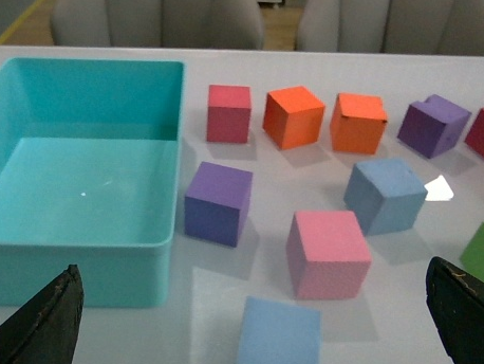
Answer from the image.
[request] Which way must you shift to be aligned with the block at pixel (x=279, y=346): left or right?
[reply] right
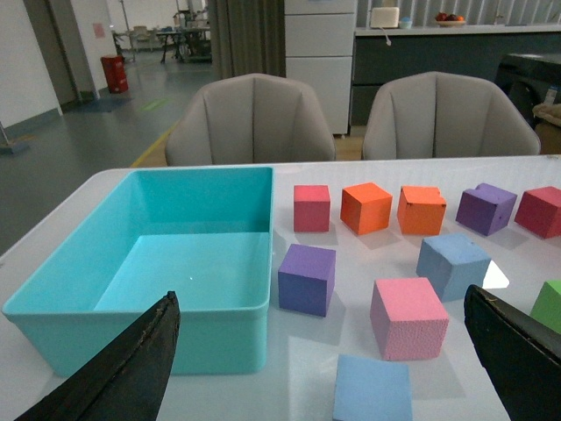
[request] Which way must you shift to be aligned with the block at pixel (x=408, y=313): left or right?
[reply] right
